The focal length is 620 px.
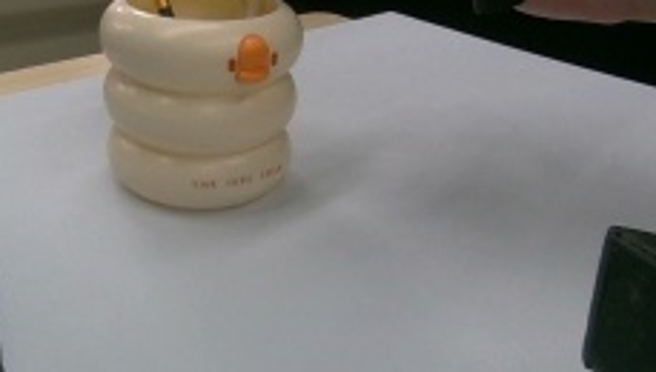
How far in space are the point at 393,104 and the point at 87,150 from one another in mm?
231

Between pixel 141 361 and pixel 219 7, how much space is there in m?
0.20

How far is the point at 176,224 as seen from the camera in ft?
1.01

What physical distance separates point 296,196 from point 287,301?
9.1cm

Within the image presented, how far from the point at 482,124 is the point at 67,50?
4.830 feet

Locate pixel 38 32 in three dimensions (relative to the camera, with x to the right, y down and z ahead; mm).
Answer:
(-760, -406, 1555)

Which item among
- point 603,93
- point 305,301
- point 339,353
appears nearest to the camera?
point 339,353

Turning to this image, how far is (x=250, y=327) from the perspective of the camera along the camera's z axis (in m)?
0.25

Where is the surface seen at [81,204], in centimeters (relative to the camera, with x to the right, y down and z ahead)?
(-13.0, 1.0, 31.2)

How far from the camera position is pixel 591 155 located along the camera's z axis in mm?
440

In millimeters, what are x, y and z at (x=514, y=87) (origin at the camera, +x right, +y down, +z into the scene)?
(149, -80, 542)

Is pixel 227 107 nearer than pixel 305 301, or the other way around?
pixel 305 301

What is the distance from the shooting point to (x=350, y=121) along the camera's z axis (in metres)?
0.45

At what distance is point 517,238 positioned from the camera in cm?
33.9

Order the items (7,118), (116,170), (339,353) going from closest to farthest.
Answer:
(339,353) < (116,170) < (7,118)

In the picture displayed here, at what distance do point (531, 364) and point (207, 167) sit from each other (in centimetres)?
16.7

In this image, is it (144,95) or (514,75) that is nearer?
(144,95)

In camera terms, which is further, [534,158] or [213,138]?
[534,158]

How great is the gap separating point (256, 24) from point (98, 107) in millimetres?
187

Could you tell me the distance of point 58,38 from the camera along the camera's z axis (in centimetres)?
160.6

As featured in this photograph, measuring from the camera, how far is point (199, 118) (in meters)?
0.29

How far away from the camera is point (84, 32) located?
65.48 inches

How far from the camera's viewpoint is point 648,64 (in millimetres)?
1021
